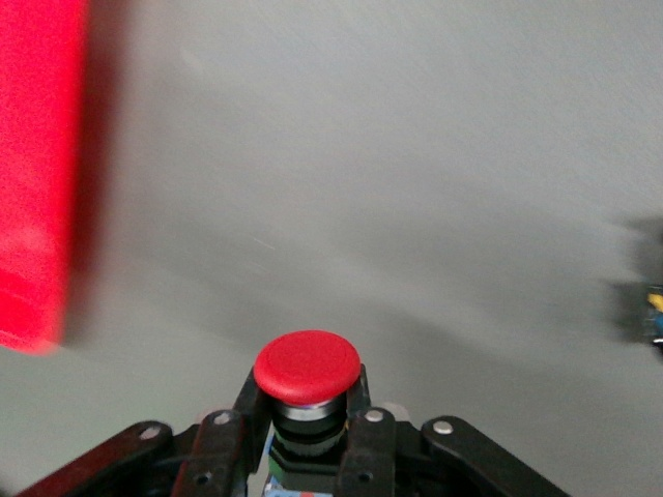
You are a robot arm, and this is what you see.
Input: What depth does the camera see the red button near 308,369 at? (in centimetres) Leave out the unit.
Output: 13.3
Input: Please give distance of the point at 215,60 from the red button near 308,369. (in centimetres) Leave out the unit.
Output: 18.8
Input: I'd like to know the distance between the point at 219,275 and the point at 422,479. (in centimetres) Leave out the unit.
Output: 20.7
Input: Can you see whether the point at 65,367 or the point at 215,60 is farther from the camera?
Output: point at 65,367
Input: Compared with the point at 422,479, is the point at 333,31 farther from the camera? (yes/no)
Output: yes
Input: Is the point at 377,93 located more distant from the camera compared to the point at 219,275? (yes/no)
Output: no
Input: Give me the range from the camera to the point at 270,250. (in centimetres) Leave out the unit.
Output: 26.4
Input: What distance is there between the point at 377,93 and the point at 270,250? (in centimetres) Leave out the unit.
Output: 11.7
